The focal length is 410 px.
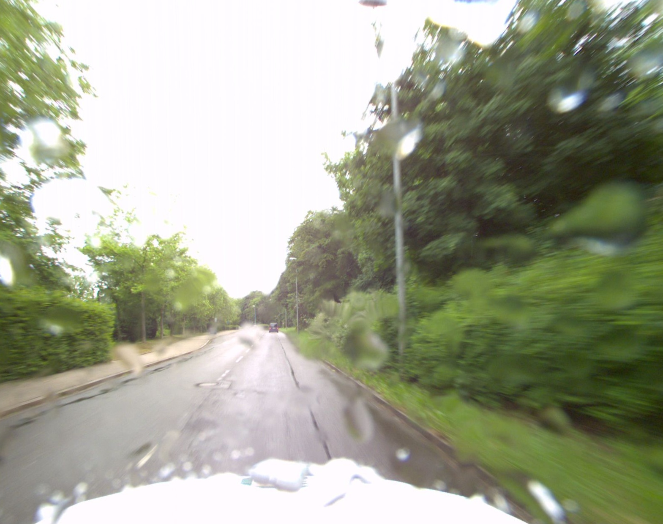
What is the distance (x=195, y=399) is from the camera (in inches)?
304

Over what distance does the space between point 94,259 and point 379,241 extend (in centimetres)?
2555

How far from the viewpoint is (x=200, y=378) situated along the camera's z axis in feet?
35.5

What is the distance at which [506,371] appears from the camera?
569 centimetres

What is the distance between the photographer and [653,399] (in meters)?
4.10

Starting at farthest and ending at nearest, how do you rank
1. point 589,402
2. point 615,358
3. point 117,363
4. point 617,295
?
point 117,363 > point 589,402 > point 617,295 > point 615,358

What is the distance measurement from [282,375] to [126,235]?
2363 centimetres

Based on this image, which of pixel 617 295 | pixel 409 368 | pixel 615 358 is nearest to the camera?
pixel 615 358

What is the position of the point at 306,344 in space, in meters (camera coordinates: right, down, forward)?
(-1.63, 5.02, 24.98)

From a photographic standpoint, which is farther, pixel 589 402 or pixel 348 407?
pixel 348 407

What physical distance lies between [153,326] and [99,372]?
32779 millimetres

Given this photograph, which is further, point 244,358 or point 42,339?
point 244,358

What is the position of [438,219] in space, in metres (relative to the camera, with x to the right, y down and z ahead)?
(2.74, -1.07, 11.87)

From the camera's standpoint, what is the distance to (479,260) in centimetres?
1144

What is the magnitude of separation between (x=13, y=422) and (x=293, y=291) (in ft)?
160

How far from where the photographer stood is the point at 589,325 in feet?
14.6

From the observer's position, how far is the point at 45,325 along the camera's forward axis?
11.3 metres

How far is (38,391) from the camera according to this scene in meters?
8.48

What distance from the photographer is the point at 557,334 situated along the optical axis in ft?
15.6

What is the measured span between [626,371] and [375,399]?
4572 mm

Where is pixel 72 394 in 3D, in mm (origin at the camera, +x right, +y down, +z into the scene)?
(-6115, 3045, 8549)

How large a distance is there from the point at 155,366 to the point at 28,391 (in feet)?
21.7

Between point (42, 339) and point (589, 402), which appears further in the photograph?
point (42, 339)
